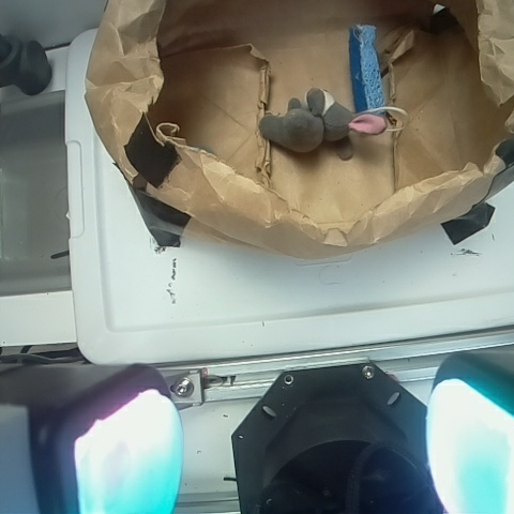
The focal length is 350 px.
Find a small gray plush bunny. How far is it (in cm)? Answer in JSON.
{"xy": [318, 122], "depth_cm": 24.1}
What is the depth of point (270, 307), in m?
0.275
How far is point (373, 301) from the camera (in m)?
0.273
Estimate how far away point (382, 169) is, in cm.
27.8
